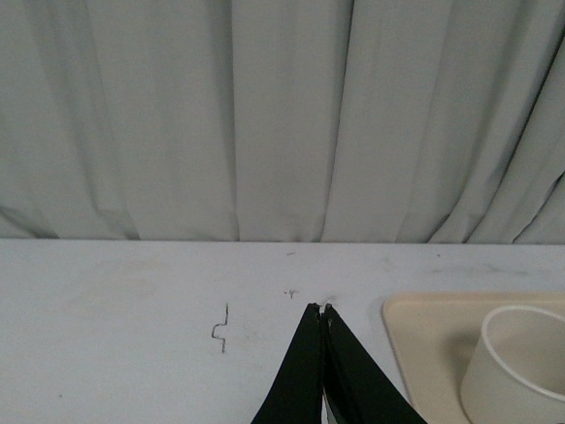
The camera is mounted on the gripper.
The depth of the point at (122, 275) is 49.2 centimeters.
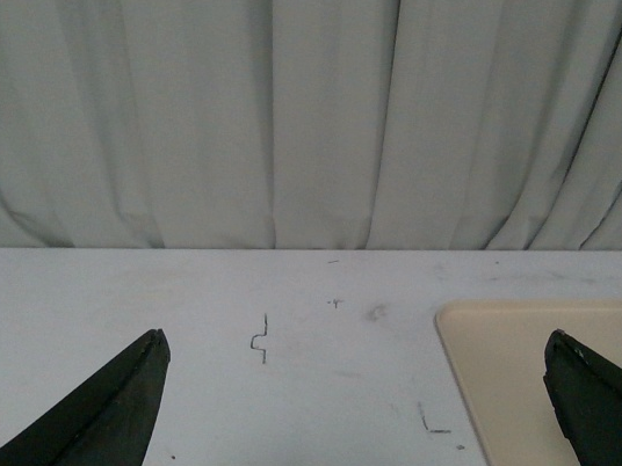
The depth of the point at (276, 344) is 45.7 centimeters.
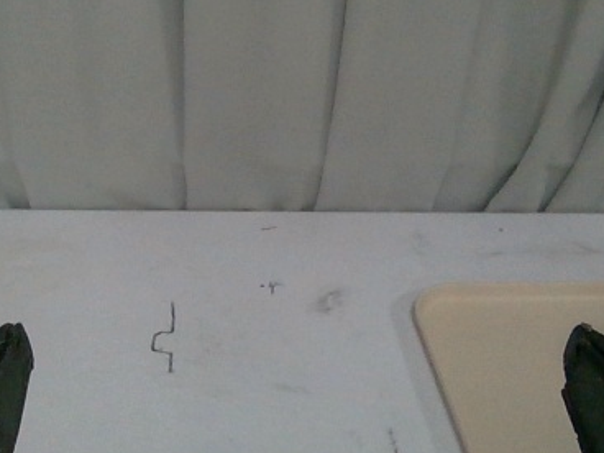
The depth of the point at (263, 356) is 45.4 centimeters.
